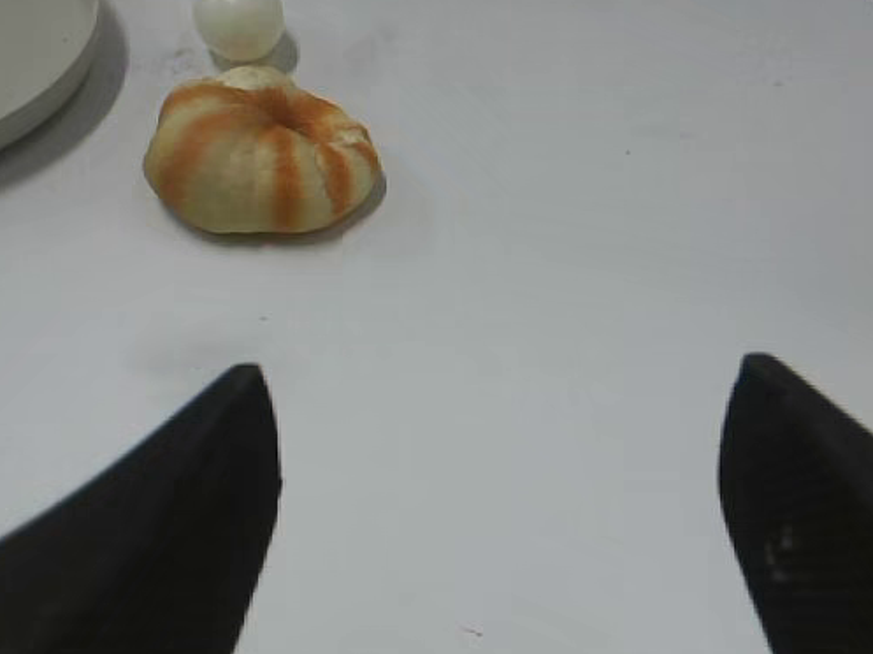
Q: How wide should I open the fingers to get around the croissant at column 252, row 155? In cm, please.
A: Best guess: 10.2 centimeters.
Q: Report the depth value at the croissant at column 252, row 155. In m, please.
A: Somewhere near 0.389 meters.
